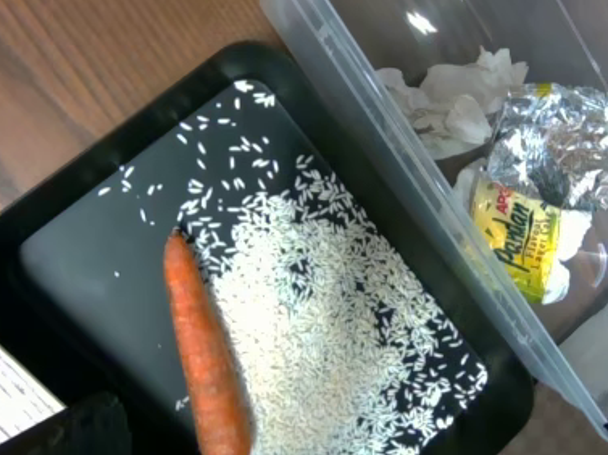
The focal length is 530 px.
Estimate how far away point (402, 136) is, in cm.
22.3
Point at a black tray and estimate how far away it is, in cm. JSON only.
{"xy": [20, 294], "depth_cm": 26.5}
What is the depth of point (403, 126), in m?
0.218
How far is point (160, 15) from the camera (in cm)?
27.9
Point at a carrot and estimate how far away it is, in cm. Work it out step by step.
Pixel: (207, 360)
Edge pixels: (181, 356), (227, 347)
Size in pixels = √((227 − 181)² + (356 − 347)²) = 47 px
Physical size ≈ 2.3 cm
Distance = focal length × physical size ÷ size in pixels = 530 × 2.3 ÷ 47 = 25.9 cm
